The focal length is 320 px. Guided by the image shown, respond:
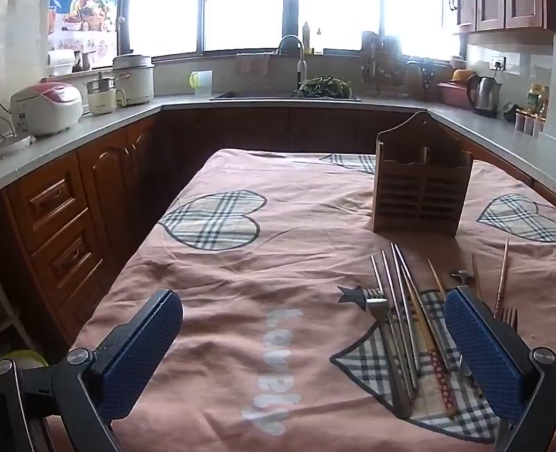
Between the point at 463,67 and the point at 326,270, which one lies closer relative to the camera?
the point at 326,270

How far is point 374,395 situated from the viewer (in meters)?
0.24

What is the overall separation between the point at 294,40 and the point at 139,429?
2.12 m

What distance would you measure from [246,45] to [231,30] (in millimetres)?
167

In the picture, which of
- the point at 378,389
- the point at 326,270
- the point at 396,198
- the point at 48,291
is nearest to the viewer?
the point at 378,389

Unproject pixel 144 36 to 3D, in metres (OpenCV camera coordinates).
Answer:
(-1.119, -1.473, 2.058)

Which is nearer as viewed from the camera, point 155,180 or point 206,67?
point 155,180

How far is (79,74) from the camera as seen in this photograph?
1435 millimetres

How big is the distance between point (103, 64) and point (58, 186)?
1535mm

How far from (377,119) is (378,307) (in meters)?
1.37

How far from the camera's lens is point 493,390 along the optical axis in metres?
0.06

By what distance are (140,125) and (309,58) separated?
116.2 centimetres

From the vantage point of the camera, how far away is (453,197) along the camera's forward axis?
43.2 cm

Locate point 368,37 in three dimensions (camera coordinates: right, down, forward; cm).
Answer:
(54.4, -116.1, 166.2)

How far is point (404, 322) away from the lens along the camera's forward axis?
1.036ft

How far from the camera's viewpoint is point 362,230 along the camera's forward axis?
1.600ft

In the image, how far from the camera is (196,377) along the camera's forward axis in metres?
0.26

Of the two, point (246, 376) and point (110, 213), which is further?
point (110, 213)

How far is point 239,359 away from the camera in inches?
11.07

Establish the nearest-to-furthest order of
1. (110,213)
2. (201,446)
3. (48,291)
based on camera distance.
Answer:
(201,446)
(48,291)
(110,213)

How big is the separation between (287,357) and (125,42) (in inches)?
105.50

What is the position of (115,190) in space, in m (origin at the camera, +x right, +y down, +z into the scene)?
(-0.719, -0.140, 1.267)

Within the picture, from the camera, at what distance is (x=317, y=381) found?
256 millimetres
